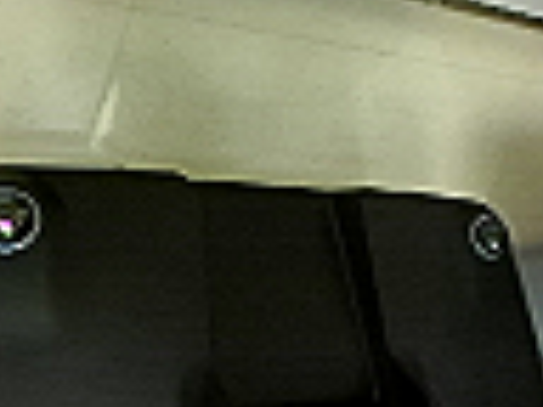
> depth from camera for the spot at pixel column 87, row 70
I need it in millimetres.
~787 millimetres
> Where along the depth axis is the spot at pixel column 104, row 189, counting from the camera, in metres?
~0.471 metres
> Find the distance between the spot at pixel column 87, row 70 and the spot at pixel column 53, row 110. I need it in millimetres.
~85 millimetres
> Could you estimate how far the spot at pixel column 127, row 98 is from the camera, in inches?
~31.7 inches
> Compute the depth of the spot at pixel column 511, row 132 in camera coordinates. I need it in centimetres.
~118.0 centimetres
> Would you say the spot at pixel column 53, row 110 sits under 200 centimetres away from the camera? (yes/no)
yes
